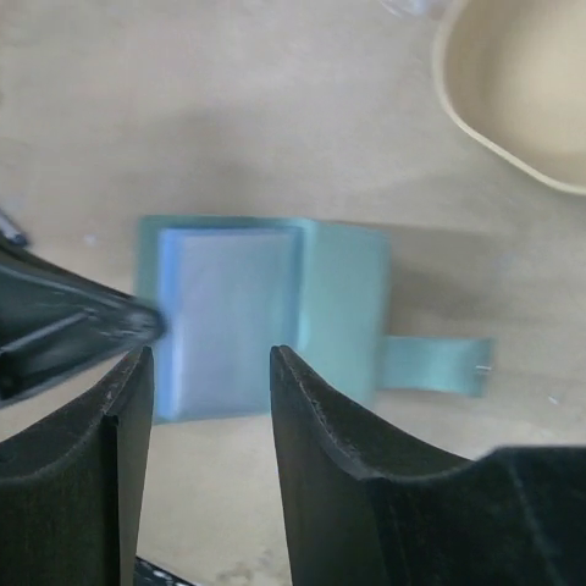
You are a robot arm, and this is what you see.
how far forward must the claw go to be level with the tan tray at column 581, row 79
Around 4.9 in

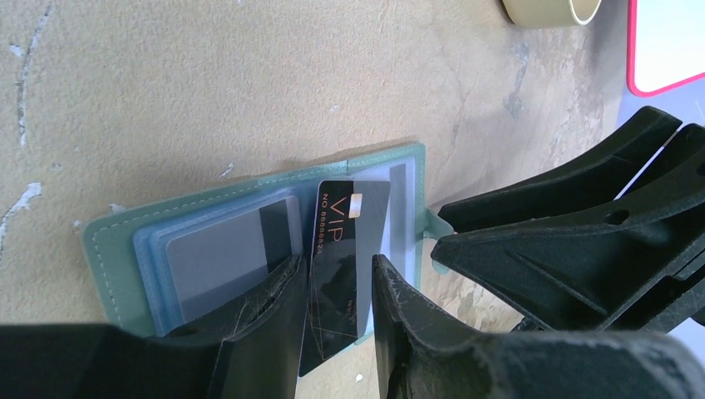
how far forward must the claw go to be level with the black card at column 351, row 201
Around 1.1 in

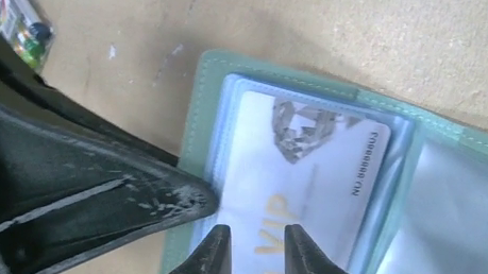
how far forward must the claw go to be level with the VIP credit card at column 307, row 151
Around 1.3 in

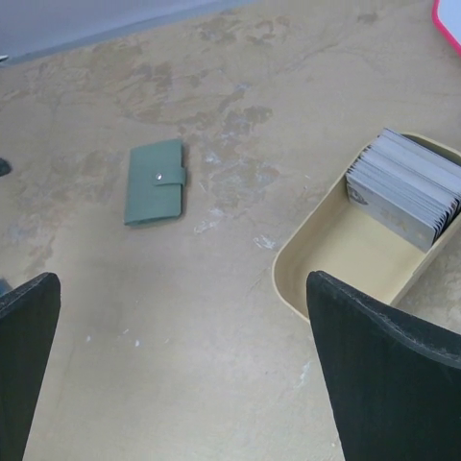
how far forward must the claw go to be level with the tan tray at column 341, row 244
Around 6.4 in

